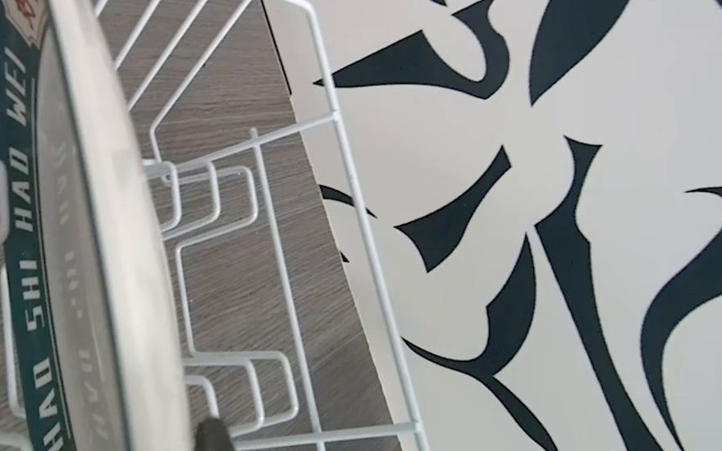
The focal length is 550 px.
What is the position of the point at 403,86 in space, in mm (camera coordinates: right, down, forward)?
(34, -115, 509)

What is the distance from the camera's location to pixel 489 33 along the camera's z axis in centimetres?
46.9

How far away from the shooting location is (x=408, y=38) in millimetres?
498

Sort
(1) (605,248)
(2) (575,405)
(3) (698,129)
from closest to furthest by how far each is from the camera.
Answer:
1. (3) (698,129)
2. (1) (605,248)
3. (2) (575,405)

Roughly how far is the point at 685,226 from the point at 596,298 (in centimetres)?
7.2

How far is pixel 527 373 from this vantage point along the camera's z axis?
1.684 feet

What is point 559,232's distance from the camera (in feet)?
1.576

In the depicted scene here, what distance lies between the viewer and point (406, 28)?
19.57 inches

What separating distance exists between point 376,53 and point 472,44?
0.268ft

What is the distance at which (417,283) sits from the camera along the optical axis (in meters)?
0.540

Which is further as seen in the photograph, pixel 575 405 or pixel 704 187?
pixel 575 405

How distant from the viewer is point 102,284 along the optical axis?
0.061 meters

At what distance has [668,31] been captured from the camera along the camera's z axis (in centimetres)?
42.6

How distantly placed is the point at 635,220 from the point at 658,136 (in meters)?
0.056

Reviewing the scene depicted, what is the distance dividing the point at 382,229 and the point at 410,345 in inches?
3.89

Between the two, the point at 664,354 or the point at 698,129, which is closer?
the point at 698,129

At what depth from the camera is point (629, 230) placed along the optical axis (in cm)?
46.1

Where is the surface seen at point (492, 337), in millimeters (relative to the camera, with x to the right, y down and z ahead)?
(96, 80, 520)

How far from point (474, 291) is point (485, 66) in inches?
6.80

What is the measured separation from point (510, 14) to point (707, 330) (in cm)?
23.2

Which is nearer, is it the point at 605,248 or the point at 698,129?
the point at 698,129

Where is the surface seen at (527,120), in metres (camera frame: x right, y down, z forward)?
(0.119, -0.077, 0.472)

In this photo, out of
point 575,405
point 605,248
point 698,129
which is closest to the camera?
point 698,129
